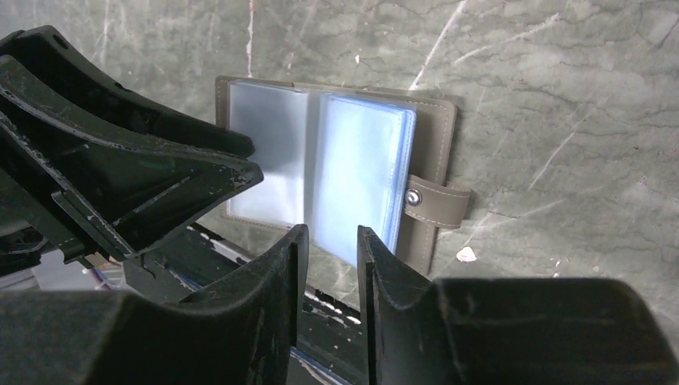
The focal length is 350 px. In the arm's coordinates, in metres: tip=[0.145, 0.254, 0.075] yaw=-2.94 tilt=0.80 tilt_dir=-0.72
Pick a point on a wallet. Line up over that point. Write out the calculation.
Wallet: pixel (326, 160)
Spot straight below the gripper: (385, 203)
Error right in the image ~ -0.043 m
Error up in the image ~ 0.019 m
Image right, in the arm's axes = (cos(yaw), sin(yaw)) = (cos(-2.94), sin(-2.94)) = (-0.980, -0.200)
Image up, in the arm's axes = (-sin(yaw), cos(yaw)) = (0.200, -0.980)
Move = error right * image right + error up * image up = -0.043 * (-0.980, -0.200) + 0.019 * (0.200, -0.980) = (0.046, -0.010) m
New position = tip + move = (0.145, 0.254) + (0.046, -0.010) = (0.191, 0.244) m
Distance to move = sqrt(0.046**2 + (-0.010)**2) = 0.047 m
Lined up before the move (within 0.02 m)? 0.047 >= 0.02, so no
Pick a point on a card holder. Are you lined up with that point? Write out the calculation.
Card holder: pixel (437, 200)
Spot straight below the gripper: (385, 203)
Error right in the image ~ 0.027 m
Error up in the image ~ 0.005 m
Image right, in the arm's axes = (cos(yaw), sin(yaw)) = (cos(-2.94), sin(-2.94)) = (-0.980, -0.200)
Image up, in the arm's axes = (-sin(yaw), cos(yaw)) = (0.200, -0.980)
Move = error right * image right + error up * image up = 0.027 * (-0.980, -0.200) + 0.005 * (0.200, -0.980) = (-0.025, -0.010) m
New position = tip + move = (0.145, 0.254) + (-0.025, -0.010) = (0.120, 0.244) m
Distance to move = sqrt((-0.025)**2 + (-0.010)**2) = 0.027 m
Lined up (within 0.02 m)? 0.027 >= 0.02, so no
